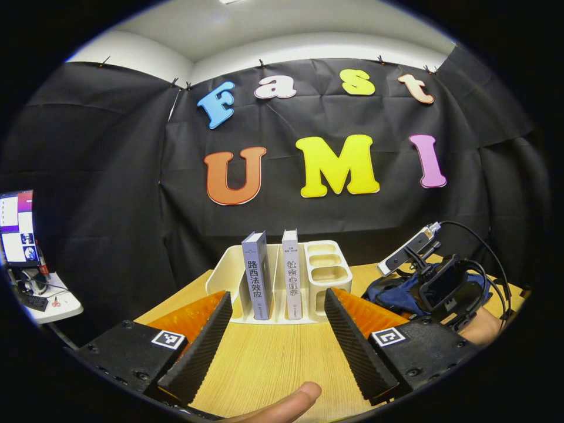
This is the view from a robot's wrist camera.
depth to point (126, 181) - 645 mm
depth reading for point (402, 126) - 662 mm
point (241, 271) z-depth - 562 mm
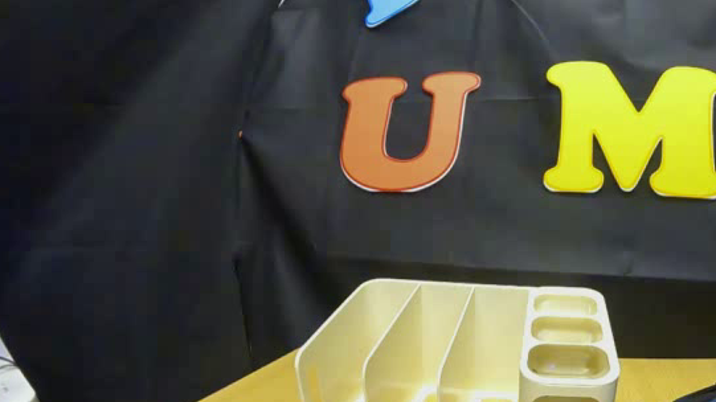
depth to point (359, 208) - 888 mm
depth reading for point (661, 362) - 510 mm
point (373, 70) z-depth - 923 mm
